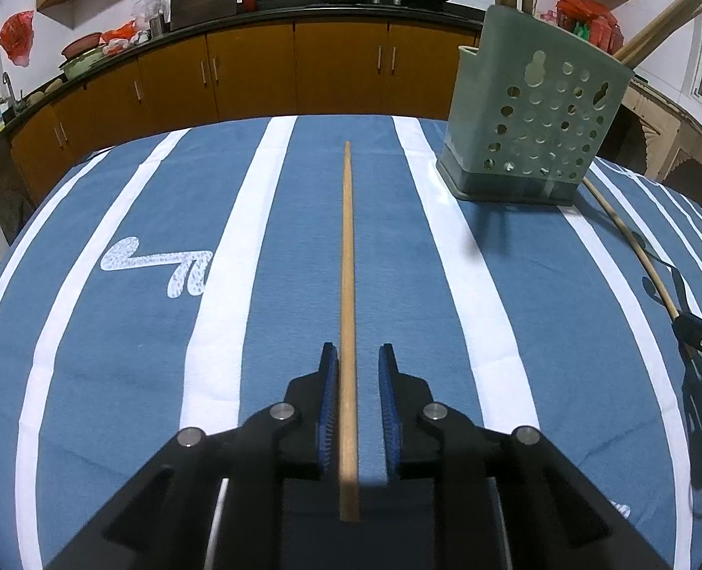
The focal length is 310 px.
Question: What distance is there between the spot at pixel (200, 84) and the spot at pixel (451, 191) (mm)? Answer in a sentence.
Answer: The distance from the spot at pixel (200, 84) to the spot at pixel (451, 191) is 1383 mm.

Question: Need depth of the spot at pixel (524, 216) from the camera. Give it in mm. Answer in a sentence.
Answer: The spot at pixel (524, 216) lies at roughly 201 mm from the camera.

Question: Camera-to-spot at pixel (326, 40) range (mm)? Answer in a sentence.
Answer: Along the camera's viewing axis, the spot at pixel (326, 40) is 938 mm out.

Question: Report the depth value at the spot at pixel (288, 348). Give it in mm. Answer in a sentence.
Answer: The camera is separated from the spot at pixel (288, 348) by 134 mm.

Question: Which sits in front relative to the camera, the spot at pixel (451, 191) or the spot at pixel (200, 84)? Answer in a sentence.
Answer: The nearer to the camera, of the spot at pixel (451, 191) and the spot at pixel (200, 84), is the spot at pixel (451, 191).

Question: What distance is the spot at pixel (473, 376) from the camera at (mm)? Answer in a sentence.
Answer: From where the picture was taken, the spot at pixel (473, 376) is about 126 mm away.

